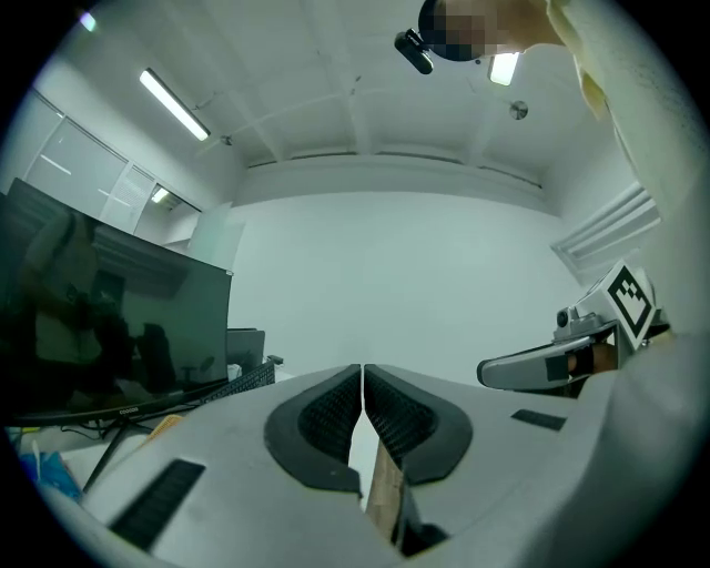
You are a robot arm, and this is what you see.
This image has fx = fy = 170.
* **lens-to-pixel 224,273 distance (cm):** 44
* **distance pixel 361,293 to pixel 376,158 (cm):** 191
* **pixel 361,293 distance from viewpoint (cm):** 148
